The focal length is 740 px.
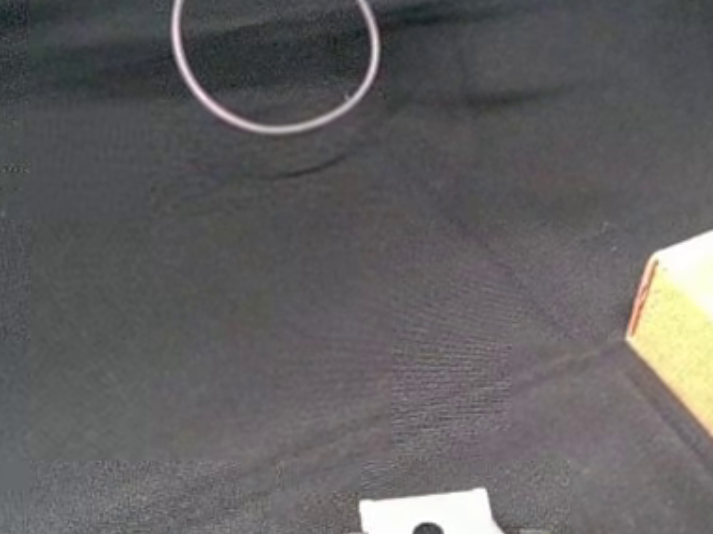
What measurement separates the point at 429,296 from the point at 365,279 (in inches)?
0.98

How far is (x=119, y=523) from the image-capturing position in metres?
0.210

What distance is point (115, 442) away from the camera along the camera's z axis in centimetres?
22.9

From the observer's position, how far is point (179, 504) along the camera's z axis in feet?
0.700

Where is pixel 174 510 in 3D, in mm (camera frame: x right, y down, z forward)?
(-53, 70, 212)

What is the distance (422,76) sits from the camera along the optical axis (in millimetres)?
383

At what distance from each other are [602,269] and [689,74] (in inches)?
6.52

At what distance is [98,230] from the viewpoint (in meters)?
0.301

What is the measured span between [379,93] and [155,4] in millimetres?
158

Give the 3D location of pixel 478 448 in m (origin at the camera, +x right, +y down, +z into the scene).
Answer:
(0.038, 0.056, 0.224)

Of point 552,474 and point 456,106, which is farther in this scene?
point 456,106

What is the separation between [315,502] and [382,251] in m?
0.109

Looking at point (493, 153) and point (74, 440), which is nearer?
point (74, 440)

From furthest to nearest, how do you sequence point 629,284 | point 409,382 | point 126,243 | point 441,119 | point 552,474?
point 441,119, point 126,243, point 629,284, point 409,382, point 552,474

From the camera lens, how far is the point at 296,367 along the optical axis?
0.816 ft

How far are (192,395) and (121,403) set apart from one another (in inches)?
0.89

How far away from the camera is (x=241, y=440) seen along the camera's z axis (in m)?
0.228

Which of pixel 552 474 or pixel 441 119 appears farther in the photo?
pixel 441 119

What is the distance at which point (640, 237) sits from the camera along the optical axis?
0.293 meters

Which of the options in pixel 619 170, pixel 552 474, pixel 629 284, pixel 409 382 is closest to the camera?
pixel 552 474

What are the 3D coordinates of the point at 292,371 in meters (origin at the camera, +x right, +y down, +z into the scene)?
(-0.021, 0.035, 0.247)

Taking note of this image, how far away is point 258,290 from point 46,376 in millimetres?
77

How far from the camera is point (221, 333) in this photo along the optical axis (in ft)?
0.853
